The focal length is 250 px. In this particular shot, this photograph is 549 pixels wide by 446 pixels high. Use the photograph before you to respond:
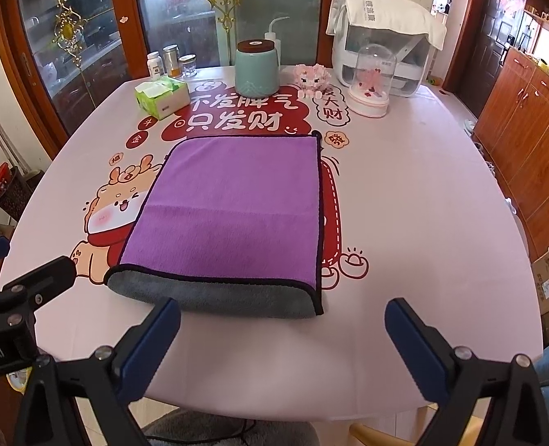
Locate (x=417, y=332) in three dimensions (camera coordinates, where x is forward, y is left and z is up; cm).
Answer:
(7.9, -5.6, -4.3)

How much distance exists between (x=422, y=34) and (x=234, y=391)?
2.604ft

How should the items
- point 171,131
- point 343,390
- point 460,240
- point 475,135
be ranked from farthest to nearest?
1. point 475,135
2. point 171,131
3. point 460,240
4. point 343,390

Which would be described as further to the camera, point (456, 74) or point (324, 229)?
point (456, 74)

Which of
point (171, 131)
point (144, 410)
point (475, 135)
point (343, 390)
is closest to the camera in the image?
point (343, 390)

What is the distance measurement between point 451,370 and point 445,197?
435 millimetres

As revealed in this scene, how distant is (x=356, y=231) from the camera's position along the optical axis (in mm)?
351

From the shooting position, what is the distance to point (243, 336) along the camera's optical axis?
273mm

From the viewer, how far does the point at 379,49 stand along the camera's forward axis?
41.3cm

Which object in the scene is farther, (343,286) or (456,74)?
(456,74)

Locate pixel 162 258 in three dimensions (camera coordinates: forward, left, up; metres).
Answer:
(0.324, 0.158, -0.049)

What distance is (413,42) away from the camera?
0.447 m

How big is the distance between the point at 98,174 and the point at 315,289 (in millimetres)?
487

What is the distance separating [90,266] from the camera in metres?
0.318

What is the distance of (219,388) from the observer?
23.7cm

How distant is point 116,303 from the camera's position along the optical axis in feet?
0.947

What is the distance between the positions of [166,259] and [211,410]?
208 mm

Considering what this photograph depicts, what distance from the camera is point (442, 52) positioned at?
2.166 metres

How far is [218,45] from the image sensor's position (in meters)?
0.684

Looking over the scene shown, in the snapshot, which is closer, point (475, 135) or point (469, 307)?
point (469, 307)

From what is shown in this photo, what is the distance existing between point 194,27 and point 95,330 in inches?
34.44

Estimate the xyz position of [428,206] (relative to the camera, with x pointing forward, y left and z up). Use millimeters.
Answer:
(376, -267, 29)

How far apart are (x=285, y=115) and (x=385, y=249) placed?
0.359 metres
